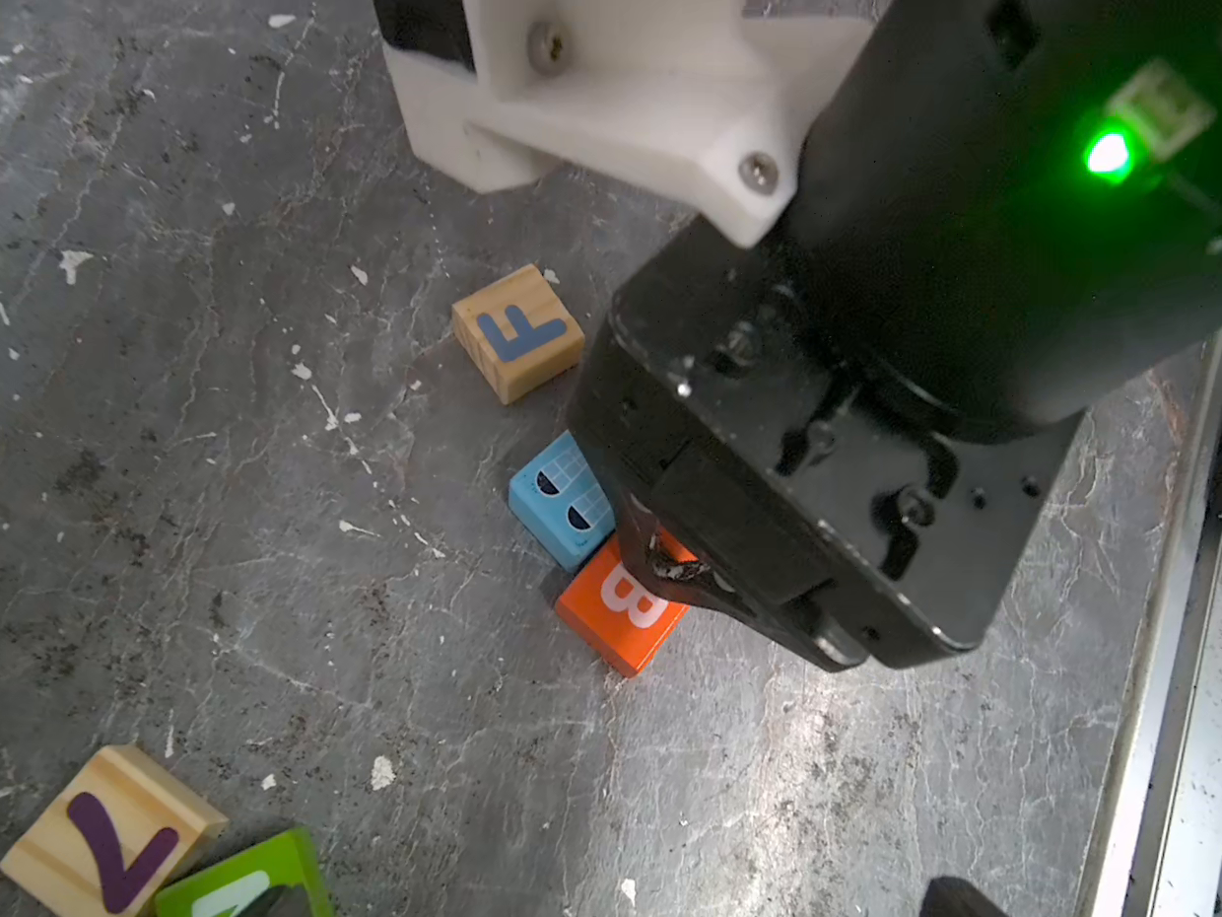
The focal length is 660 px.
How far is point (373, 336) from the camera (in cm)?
20.7
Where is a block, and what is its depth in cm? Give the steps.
Location: (122, 830)
Edges: (58, 796), (160, 885)
Span in pixels = √((160 - 58)² + (885 - 796)²) = 135 px
True span ≈ 3.0 cm
Distance from the camera = focal length × true span / span in pixels = 660 × 3.0 / 135 = 14.7 cm
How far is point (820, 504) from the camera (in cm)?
8.7
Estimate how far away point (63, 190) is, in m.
0.201
